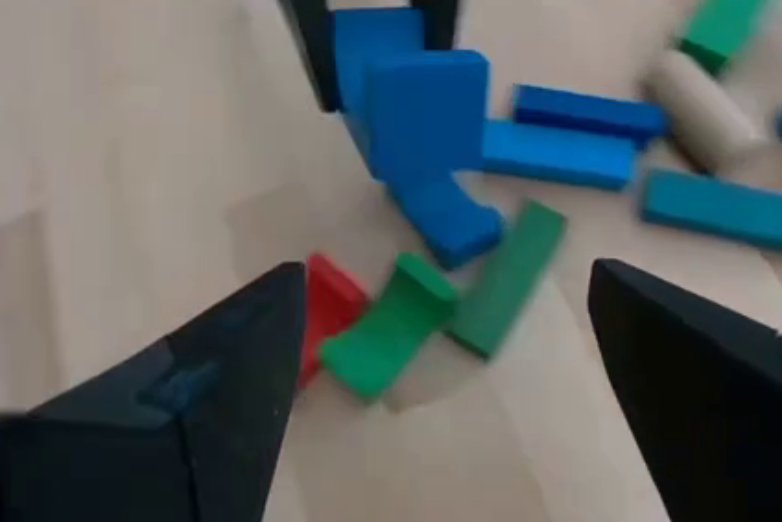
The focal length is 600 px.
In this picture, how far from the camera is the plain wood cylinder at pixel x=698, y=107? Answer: approximately 28.9 cm
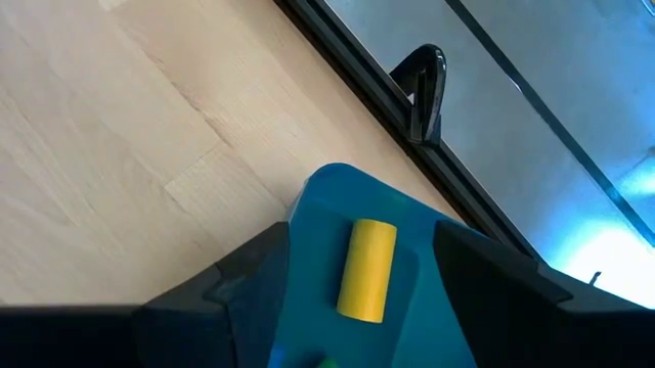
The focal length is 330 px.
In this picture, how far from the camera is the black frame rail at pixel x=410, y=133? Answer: approximately 24.0 cm
